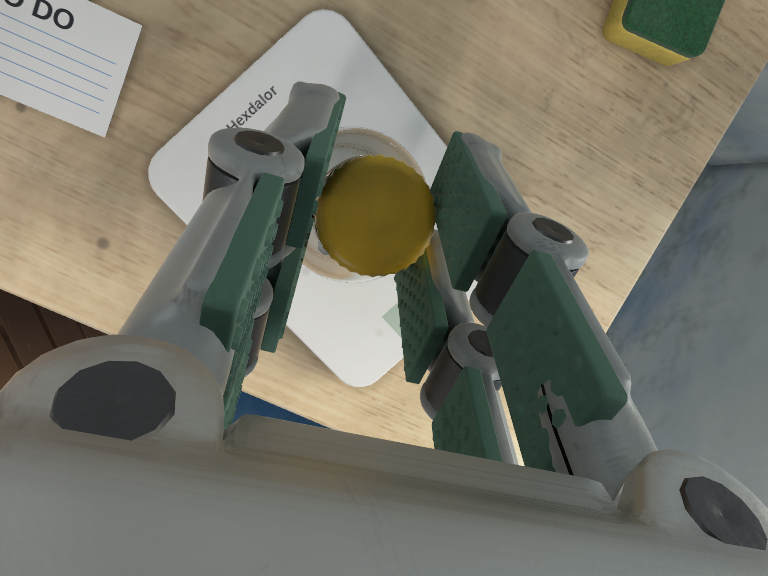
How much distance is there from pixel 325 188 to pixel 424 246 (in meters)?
0.03

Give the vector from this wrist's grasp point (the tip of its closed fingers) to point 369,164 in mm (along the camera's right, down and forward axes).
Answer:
(-1, -14, -8)

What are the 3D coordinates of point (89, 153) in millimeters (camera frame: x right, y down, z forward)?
(-198, -90, 332)

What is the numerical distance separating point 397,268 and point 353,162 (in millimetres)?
28

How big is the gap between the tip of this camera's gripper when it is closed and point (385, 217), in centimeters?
0.6

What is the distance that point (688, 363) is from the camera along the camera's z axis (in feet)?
3.40

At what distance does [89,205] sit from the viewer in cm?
33.8

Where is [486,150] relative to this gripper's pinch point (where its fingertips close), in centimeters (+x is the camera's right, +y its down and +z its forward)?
(2.8, -1.8, -0.6)

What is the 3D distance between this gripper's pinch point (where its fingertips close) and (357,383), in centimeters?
25.9

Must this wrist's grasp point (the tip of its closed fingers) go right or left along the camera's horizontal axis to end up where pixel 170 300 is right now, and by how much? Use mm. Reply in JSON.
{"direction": "left", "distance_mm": 20}

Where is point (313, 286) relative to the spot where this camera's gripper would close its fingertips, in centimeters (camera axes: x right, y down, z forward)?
(-4.7, 1.5, 22.4)

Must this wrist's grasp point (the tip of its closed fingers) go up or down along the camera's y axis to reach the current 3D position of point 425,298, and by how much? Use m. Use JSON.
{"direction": "down", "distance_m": 0.018}

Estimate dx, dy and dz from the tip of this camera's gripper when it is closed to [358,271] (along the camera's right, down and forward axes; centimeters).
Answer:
(-0.4, 1.2, -0.2)

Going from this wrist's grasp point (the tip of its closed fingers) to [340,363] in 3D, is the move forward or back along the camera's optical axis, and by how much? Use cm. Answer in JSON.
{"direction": "forward", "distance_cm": 23.8}

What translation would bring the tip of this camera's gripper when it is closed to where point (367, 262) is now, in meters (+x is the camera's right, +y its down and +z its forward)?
(-0.001, 0.009, -0.003)

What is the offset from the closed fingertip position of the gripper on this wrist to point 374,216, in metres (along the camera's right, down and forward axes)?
(0.001, -0.002, -0.005)

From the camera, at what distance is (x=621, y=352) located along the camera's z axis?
123.0 centimetres

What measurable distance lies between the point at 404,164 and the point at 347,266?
0.03 m

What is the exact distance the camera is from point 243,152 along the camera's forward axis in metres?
0.08

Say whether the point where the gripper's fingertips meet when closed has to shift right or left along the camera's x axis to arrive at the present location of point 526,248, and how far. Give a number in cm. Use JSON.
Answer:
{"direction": "right", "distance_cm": 2.9}
